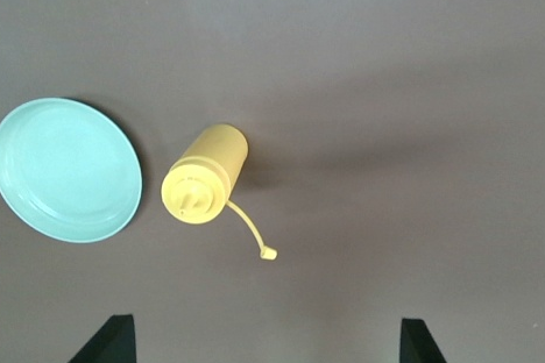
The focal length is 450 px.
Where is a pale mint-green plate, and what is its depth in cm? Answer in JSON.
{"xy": [64, 166], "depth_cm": 59.8}
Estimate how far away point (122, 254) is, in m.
0.646
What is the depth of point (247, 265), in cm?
64.3
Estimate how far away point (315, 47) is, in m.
0.539
